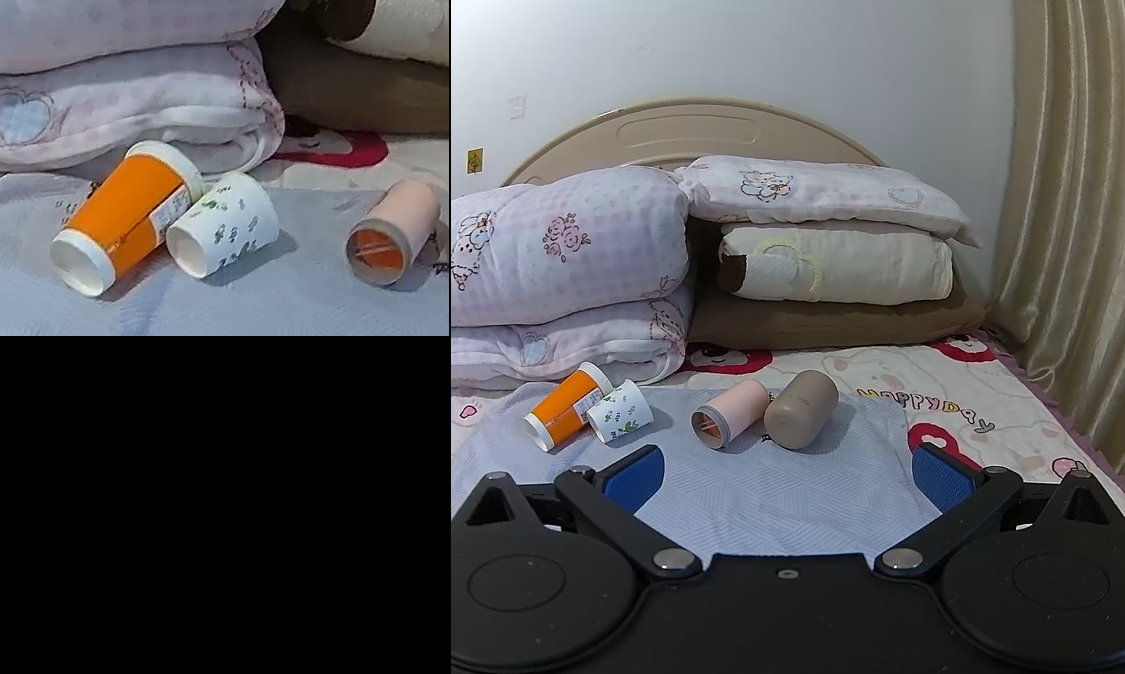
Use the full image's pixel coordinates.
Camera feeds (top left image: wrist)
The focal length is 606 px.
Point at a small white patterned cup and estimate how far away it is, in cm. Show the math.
Location: (224, 236)
Opposite edges: (168, 251), (269, 198)
Span in pixels = √((269 − 168)² + (251 − 198)²) = 114 px
Physical span ≈ 9.9 cm
Depth = focal length × physical span / span in pixels = 606 × 9.9 / 114 = 52.6 cm
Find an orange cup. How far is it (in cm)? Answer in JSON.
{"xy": [127, 220], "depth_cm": 49.5}
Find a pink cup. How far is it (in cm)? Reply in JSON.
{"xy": [391, 236], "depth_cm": 48.9}
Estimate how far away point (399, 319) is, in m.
0.486
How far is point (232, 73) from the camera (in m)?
0.622
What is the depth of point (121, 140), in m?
0.610
